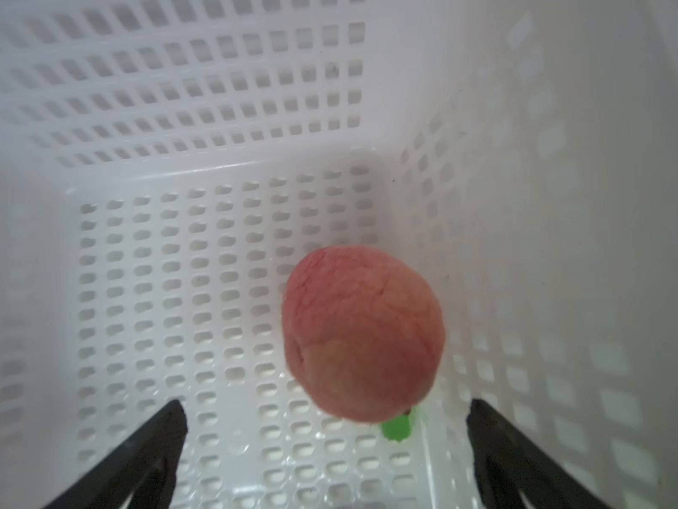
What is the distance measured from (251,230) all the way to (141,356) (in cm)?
8.5

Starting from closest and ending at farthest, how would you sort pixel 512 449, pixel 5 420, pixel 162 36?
pixel 512 449 < pixel 162 36 < pixel 5 420

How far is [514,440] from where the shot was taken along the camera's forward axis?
78 millimetres

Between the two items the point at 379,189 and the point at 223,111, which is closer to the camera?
the point at 223,111

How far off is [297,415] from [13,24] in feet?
0.596

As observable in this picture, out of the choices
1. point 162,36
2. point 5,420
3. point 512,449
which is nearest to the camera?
point 512,449

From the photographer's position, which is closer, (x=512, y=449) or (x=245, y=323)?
(x=512, y=449)

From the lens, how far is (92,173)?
14.7 cm

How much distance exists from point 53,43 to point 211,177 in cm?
7.4

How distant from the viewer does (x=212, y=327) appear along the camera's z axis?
0.148 metres

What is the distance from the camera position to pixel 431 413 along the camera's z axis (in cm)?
14.4

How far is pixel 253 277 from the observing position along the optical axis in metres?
0.152

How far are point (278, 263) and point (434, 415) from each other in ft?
0.348

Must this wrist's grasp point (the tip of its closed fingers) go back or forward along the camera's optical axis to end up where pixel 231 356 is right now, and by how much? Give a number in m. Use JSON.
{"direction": "forward", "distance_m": 0.051}

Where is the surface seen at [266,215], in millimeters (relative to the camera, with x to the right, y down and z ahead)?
(-41, -20, 157)

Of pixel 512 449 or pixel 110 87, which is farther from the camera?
pixel 110 87

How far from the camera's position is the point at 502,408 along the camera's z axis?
11.4 centimetres

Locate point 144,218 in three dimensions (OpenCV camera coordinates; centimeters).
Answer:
(-11.0, -1.9, 15.6)

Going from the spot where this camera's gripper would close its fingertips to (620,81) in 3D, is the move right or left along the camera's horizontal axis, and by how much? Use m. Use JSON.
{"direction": "right", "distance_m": 0.072}

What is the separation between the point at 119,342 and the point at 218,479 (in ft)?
0.273

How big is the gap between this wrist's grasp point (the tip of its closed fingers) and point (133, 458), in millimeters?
54

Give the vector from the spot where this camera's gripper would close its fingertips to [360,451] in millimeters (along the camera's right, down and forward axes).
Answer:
(14, 40, 46)

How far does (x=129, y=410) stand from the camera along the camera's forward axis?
5.61 inches

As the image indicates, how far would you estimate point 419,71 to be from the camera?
129 millimetres

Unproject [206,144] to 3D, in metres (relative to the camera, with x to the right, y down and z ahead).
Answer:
(-0.070, -0.054, 0.147)

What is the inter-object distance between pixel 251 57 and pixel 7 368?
17.3 cm

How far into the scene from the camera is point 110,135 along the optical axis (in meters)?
0.133
